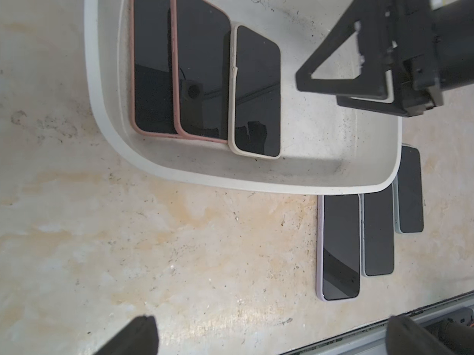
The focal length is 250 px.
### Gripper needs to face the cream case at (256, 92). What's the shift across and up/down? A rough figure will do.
6 mm to the left / 34 mm up

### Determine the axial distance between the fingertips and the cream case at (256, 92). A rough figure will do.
Around 245 mm

